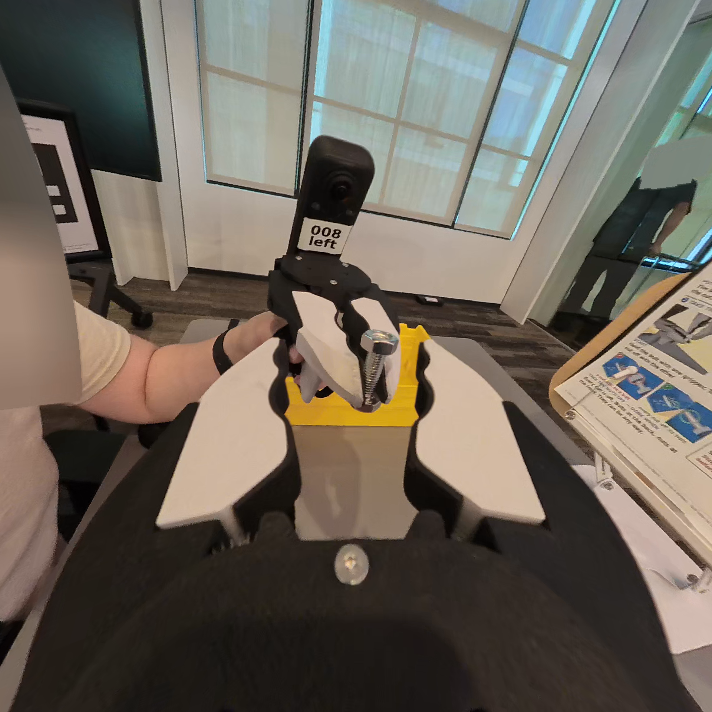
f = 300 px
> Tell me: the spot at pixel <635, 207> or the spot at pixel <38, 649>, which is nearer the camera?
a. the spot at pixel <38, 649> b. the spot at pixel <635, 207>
a. the spot at pixel <38, 649>
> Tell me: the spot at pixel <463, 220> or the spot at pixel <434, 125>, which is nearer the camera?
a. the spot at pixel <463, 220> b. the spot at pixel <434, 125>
b. the spot at pixel <434, 125>
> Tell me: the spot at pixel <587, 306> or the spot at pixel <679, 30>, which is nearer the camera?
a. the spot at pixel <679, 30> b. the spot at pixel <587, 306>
a. the spot at pixel <679, 30>
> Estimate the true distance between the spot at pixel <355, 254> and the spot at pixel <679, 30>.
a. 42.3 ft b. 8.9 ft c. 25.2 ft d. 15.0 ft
b. 8.9 ft
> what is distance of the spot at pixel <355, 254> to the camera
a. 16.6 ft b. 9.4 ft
b. 9.4 ft
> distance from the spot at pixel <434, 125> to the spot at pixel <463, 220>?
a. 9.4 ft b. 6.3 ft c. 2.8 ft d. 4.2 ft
c. 2.8 ft
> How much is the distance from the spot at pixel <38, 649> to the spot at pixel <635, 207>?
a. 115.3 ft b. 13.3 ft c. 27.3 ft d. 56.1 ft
b. 13.3 ft
